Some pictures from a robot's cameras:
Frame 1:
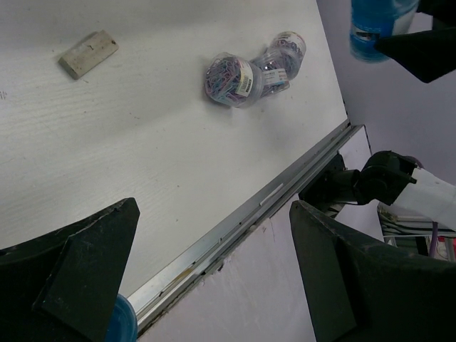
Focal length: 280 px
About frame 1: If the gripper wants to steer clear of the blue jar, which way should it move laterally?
left
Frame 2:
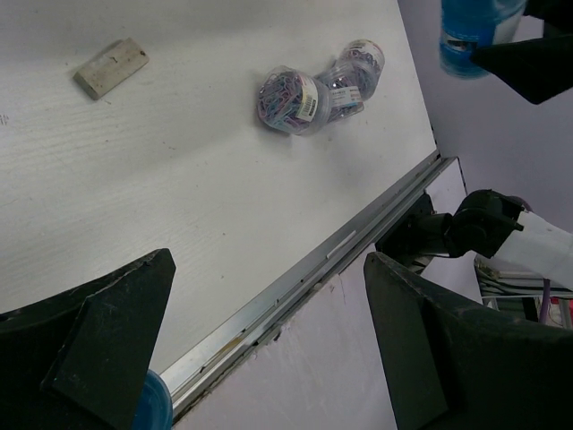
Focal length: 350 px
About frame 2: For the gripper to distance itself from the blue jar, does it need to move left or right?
left
